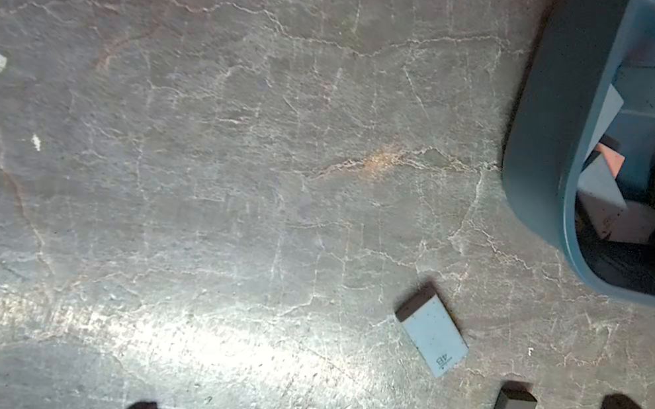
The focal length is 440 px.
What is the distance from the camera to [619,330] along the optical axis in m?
0.301

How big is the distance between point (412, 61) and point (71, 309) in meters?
0.184

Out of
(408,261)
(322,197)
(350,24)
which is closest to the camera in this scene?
(350,24)

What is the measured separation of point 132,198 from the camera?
0.660 ft

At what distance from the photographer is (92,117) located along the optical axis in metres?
0.189

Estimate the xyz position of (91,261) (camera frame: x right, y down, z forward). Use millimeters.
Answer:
(-98, 22, 205)

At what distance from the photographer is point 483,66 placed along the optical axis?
222 mm

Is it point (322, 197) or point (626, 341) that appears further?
point (626, 341)

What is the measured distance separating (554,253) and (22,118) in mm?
279

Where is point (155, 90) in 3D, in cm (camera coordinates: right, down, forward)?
(-6.9, -4.5, 19.1)

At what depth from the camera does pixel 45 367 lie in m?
0.213

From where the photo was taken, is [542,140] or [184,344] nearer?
[542,140]

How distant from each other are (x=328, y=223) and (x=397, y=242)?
4.0 cm

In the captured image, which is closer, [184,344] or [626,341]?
[184,344]

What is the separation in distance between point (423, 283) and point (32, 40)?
20.4 centimetres

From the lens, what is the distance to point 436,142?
227mm

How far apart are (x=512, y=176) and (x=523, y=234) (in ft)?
0.171

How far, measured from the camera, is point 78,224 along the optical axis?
0.654ft

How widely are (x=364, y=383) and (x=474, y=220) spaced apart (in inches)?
4.14

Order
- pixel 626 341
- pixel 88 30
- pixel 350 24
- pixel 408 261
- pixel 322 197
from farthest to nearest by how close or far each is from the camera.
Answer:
pixel 626 341 > pixel 408 261 > pixel 322 197 > pixel 350 24 > pixel 88 30

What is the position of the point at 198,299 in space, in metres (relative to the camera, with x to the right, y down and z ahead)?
(-0.058, 0.040, 0.220)

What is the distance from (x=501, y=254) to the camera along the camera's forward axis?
25.7 cm

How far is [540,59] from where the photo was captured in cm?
21.2
